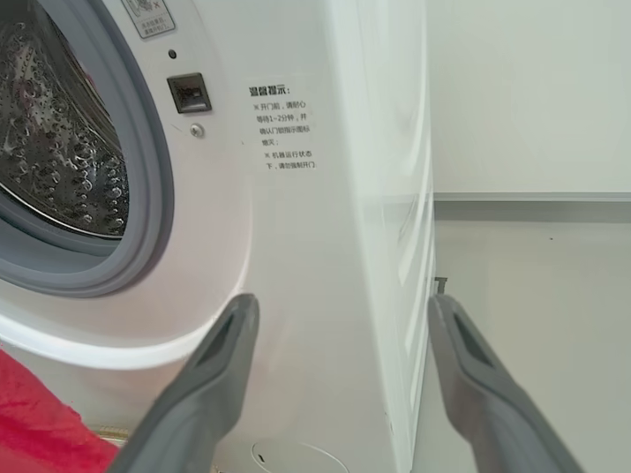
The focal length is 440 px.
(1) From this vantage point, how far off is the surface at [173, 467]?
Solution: 0.063 m
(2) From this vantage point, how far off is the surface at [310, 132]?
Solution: 0.244 m
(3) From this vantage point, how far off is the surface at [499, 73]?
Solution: 0.820 m
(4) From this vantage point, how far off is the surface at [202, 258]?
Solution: 0.340 m
